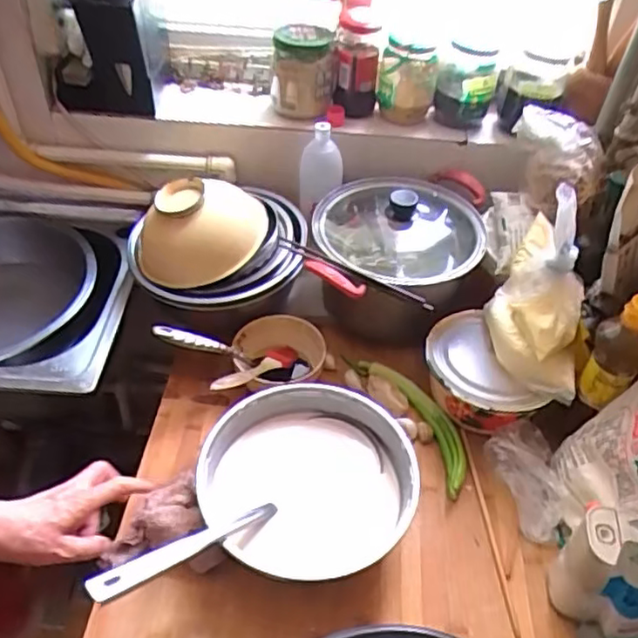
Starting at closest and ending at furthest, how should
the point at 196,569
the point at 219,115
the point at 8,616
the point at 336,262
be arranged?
the point at 196,569 < the point at 336,262 < the point at 219,115 < the point at 8,616

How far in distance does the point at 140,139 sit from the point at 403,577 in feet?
2.263

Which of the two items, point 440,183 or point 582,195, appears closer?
point 582,195

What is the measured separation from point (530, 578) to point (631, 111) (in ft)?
1.750

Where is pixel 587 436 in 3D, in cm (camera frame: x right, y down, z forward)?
(29.8, 13.0, 70.8)

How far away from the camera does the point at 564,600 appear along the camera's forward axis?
0.636 metres

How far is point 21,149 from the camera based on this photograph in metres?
0.902

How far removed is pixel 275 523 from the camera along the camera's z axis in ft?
2.165

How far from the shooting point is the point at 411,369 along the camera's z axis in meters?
0.924

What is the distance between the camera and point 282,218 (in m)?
0.896

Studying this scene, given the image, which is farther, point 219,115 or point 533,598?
point 219,115

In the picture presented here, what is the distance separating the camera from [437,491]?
740 millimetres

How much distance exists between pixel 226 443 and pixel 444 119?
598 millimetres

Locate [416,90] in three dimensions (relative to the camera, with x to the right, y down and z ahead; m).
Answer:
(0.141, -0.333, 0.929)

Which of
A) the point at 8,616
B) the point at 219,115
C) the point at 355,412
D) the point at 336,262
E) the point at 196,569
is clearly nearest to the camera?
the point at 196,569

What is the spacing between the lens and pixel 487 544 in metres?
0.693

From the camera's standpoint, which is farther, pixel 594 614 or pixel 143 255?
pixel 143 255

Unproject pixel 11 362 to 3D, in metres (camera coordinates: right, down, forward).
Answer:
(-0.393, 0.055, 0.817)

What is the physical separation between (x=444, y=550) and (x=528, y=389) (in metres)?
0.211

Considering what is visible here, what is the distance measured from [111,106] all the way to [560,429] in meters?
0.728

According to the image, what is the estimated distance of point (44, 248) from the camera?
1002 millimetres

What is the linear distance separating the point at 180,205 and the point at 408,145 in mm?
350

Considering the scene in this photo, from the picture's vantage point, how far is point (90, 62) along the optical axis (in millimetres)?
811
